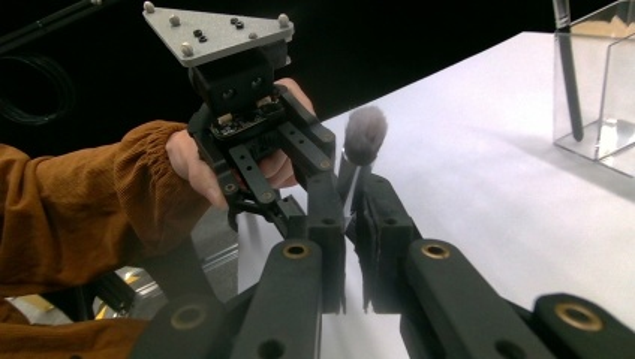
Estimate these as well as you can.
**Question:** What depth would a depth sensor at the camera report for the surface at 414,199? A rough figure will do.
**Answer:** Maybe 0.30 meters.

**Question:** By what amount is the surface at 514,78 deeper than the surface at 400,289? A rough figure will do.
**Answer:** Just about 0.33 meters.

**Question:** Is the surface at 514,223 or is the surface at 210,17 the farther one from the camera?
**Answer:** The surface at 514,223, I'd say.

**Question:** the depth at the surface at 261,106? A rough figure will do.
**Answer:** About 0.22 meters.

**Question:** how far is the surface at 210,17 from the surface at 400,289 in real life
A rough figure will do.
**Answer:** They're about 0.18 meters apart.

